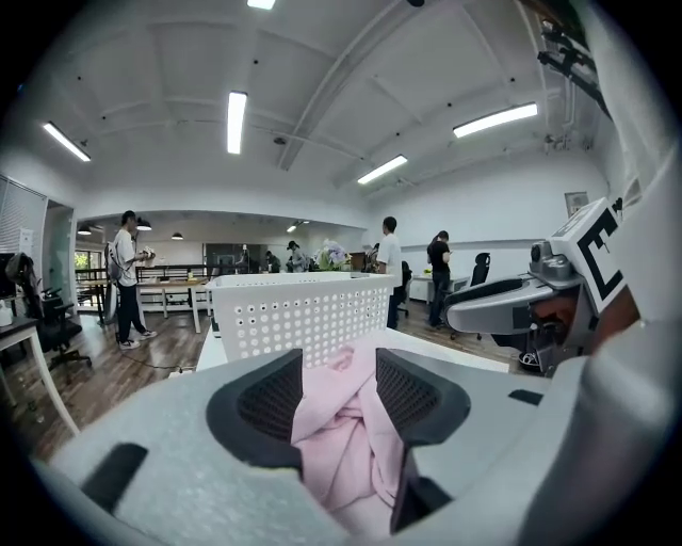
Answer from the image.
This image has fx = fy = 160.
Q1. Camera distance of the surface at (386, 190) (metres)?
A1. 4.39 m

Q2. Compare the depth of the basket at (299, 315) and the surface at (392, 149); which is closer to the camera?
A2. the basket at (299, 315)

Q3. Compute the norm of the vector from the basket at (299, 315) to the surface at (249, 163). Use metres.
A3. 4.34 m

Q4. farther from camera: the surface at (321, 289) than the surface at (452, 285)?
A4. nope

Q5. Measure the straight-line distance from the surface at (392, 149) to the surface at (424, 194). Use metres.
A5. 1.36 m

Q6. Which has more distance from the camera: the surface at (421, 156) or the surface at (424, 194)?
A6. the surface at (424, 194)

Q7. what depth is the surface at (249, 163) at
Use metres.
A7. 3.02 m

Q8. how far is it the surface at (452, 285) to the surface at (421, 156)
Use metres.
A8. 2.74 m

